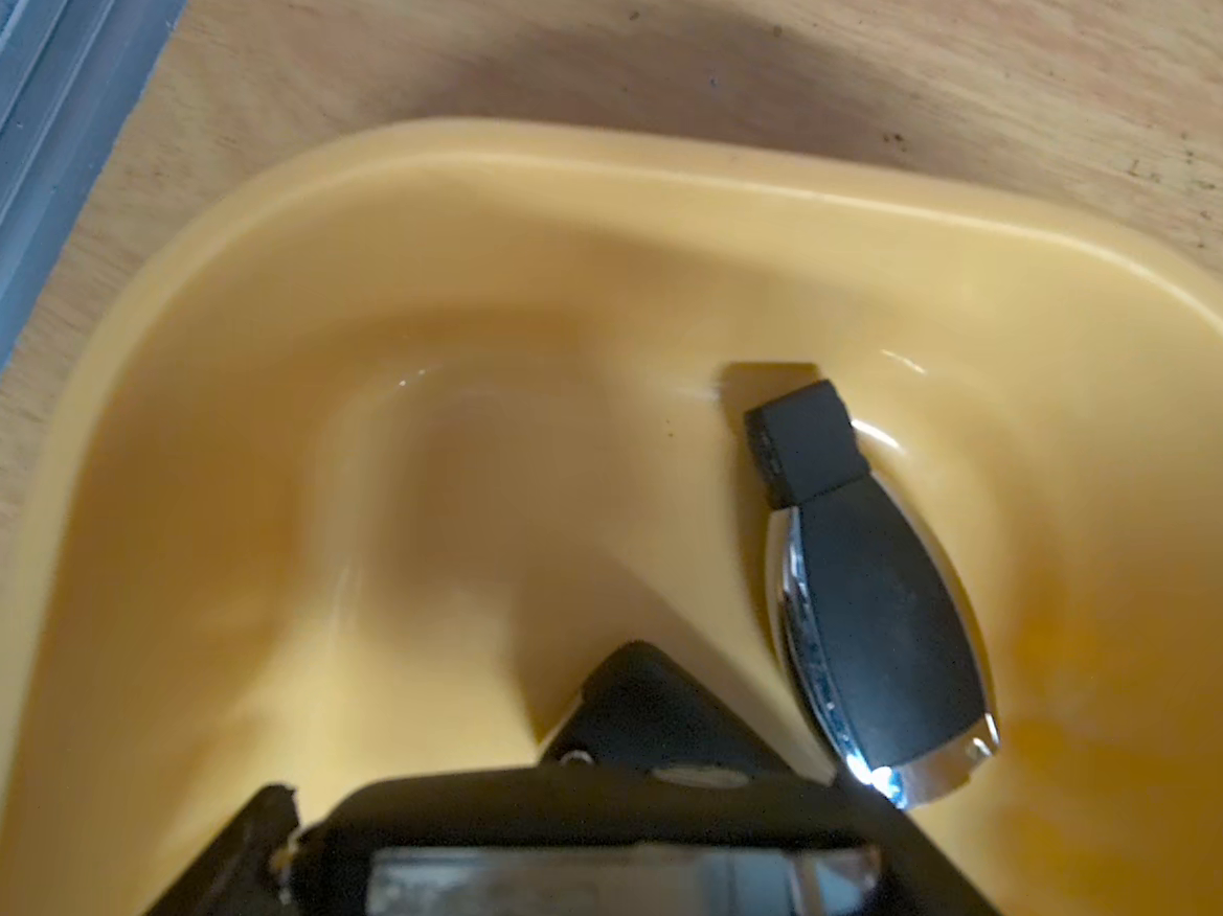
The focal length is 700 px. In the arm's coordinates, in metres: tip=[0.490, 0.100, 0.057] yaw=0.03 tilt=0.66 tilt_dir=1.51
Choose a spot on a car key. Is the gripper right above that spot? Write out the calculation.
Car key: pixel (565, 901)
Going straight down, the gripper lands at: (553, 815)
Offset right in the image ≈ -0.001 m
Offset up in the image ≈ 0.003 m
Image right, in the arm's axes = (cos(yaw), sin(yaw)) = (cos(0.03), sin(0.03)) = (1.000, 0.030)
Image up, in the arm's axes = (-sin(yaw), cos(yaw)) = (-0.030, 1.000)
Move = offset right · image right + offset up · image up = -0.001 · (1.000, 0.030) + 0.003 · (-0.030, 1.000) = (-0.001, 0.003) m
Goal = tip + move = (0.490, 0.100) + (-0.001, 0.003) = (0.489, 0.103) m
Length of the move = √((-0.001)² + 0.003²) = 0.003 m
Lined up (within 0.02 m)? 0.003 < 0.02, so yes
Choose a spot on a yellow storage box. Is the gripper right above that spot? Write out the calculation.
Yellow storage box: pixel (610, 153)
Going straight down, the gripper lands at: (553, 815)
Offset right in the image ≈ 0.008 m
Offset up in the image ≈ 0.084 m
Image right, in the arm's axes = (cos(yaw), sin(yaw)) = (cos(0.03), sin(0.03)) = (1.000, 0.030)
Image up, in the arm's axes = (-sin(yaw), cos(yaw)) = (-0.030, 1.000)
Move = offset right · image right + offset up · image up = 0.008 · (1.000, 0.030) + 0.084 · (-0.030, 1.000) = (0.005, 0.084) m
Goal = tip + move = (0.490, 0.100) + (0.005, 0.084) = (0.495, 0.184) m
Length of the move = √(0.005² + 0.084²) = 0.084 m
Lined up (within 0.02 m)? 0.084 ≥ 0.02, so no
